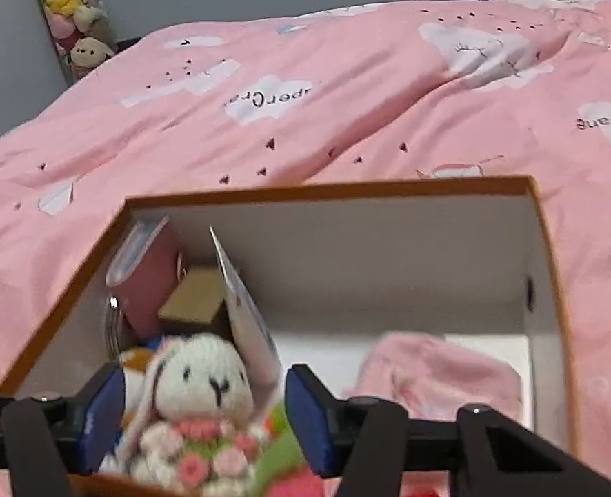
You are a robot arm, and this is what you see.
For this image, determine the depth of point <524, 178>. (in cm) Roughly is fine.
About 30cm.
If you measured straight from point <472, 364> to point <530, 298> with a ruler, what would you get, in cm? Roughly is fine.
About 9cm.
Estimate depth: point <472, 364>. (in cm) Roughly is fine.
About 26cm.
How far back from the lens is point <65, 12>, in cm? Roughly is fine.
About 188cm.
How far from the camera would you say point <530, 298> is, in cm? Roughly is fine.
About 32cm.
